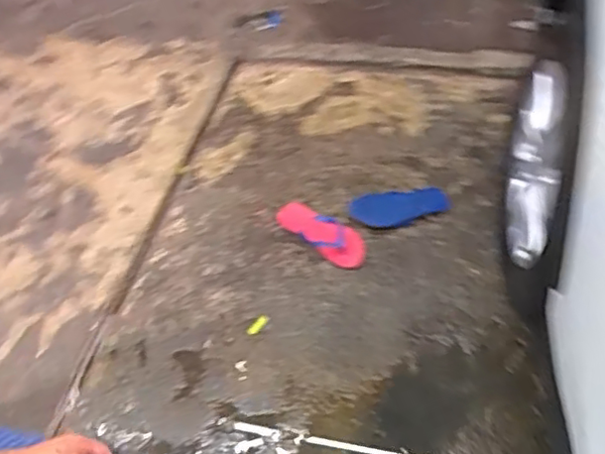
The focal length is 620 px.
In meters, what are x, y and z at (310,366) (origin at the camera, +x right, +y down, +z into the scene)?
(0.021, 0.347, 1.541)

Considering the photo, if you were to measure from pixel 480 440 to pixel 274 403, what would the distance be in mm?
484

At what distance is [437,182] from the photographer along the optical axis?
6.601ft

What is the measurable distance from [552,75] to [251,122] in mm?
1105

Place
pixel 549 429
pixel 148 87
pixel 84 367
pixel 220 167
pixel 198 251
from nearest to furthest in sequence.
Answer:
pixel 549 429, pixel 84 367, pixel 198 251, pixel 220 167, pixel 148 87

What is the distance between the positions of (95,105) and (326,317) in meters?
1.348

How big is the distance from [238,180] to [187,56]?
0.851 meters

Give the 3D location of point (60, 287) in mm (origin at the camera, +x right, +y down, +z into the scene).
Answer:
(-694, 175, 1773)

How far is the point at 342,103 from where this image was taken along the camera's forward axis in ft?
7.967

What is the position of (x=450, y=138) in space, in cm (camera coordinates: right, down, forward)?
(53.5, -32.0, 223.3)

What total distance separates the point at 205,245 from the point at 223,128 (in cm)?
58.8

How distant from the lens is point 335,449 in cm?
141.7

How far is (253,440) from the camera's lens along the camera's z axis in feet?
4.730

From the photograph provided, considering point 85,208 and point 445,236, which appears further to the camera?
point 85,208

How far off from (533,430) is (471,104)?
4.064ft

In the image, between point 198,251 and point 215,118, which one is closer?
point 198,251

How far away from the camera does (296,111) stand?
2284 mm

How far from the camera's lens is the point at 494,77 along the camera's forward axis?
2328 mm

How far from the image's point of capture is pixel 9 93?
2.576 metres

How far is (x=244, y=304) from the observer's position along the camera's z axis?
1723 millimetres

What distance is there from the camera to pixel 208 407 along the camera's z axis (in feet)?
4.922

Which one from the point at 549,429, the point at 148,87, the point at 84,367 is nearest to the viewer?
the point at 549,429

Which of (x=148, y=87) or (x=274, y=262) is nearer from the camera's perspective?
(x=274, y=262)
